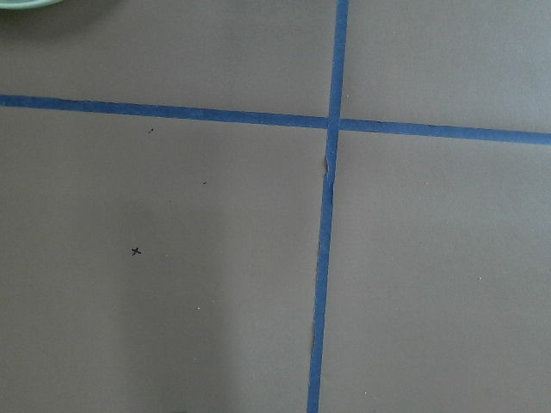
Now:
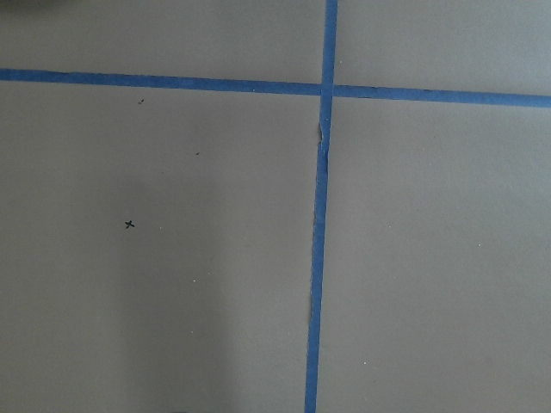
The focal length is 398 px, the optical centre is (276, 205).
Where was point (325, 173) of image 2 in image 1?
[329, 204]
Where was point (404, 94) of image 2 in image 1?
[409, 129]
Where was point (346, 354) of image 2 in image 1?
[347, 383]
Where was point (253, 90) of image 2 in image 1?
[261, 122]
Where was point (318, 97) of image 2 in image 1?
[325, 130]
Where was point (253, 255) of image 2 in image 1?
[257, 284]
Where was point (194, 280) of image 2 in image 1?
[198, 308]
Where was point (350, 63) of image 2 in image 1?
[357, 97]
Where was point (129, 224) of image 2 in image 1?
[136, 251]
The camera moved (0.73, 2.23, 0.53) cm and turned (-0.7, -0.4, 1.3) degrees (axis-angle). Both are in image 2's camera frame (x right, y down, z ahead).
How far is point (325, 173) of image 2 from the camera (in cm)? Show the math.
Match in image 1: (329, 204)
Lens distortion: small
Corrected for the turn = (329, 204) rotated by (0.7, 0.4, -1.3) degrees = (332, 198)
Shift in y = 198 - 173 = 25 px
Pixels from centre = 198 - 205 = -7 px
Depth = (focal length · move down - pixels from centre · move ahead) / shift = (398 · 2.23 - (-7) · 0.53) / 25 = (887.54 - (-3.71)) / 25 = 891.25 / 25 = 35.6 cm
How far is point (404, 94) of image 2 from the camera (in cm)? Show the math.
Match in image 1: (409, 129)
Lens distortion: small
Corrected for the turn = (409, 129) rotated by (0.7, 0.4, -1.3) degrees = (411, 121)
Shift in y = 121 - 94 = 27 px
Pixels from centre = 121 - 205 = -84 px
Depth = (focal length · move down - pixels from centre · move ahead) / shift = (398 · 2.23 - (-84) · 0.53) / 27 = (887.54 - (-44.52)) / 27 = 932.06 / 27 = 34.5 cm
